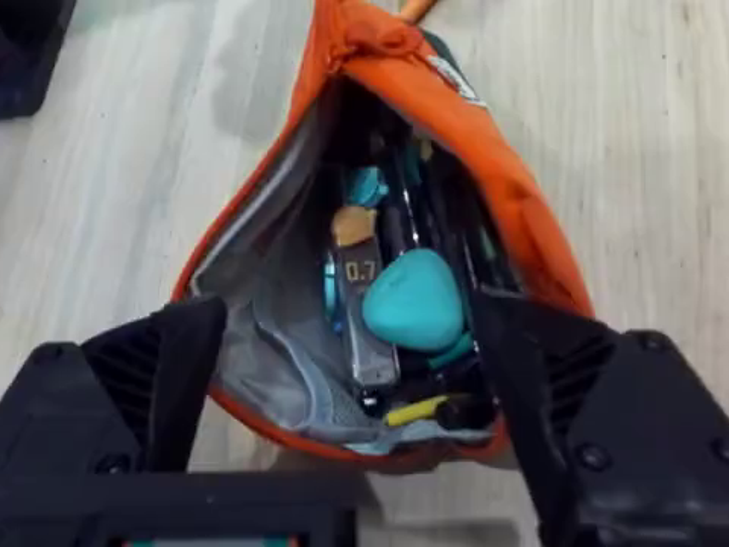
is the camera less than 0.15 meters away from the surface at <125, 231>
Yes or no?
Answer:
no
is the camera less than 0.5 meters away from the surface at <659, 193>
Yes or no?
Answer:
yes
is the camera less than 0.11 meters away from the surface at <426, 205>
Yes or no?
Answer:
no
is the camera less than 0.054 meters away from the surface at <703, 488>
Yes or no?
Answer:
no
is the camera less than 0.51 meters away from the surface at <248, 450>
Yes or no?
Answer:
yes
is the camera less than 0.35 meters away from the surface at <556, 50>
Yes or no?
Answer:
yes
